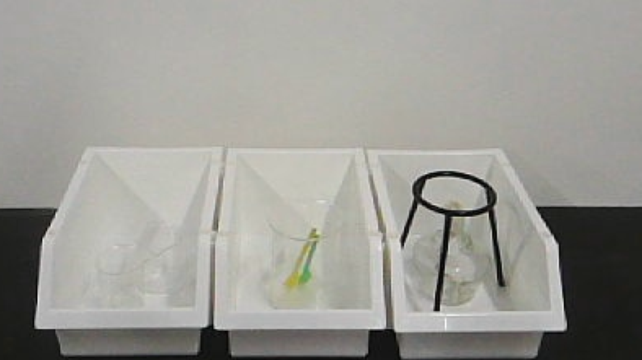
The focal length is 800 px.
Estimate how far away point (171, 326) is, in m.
0.723
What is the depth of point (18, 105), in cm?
94.4
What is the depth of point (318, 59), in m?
0.924
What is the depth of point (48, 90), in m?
0.936
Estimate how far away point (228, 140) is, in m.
0.966
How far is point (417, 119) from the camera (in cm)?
95.3
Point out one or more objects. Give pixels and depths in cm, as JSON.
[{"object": "glass beaker with droppers", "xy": [299, 237], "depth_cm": 92.2}, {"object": "black metal tripod stand", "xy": [417, 191], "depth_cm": 89.9}, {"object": "clear glassware in left bin", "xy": [127, 272], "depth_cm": 85.6}, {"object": "round glass flask", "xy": [461, 284], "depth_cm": 83.8}]
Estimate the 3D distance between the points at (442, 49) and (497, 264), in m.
0.248
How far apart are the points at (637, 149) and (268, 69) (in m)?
0.463
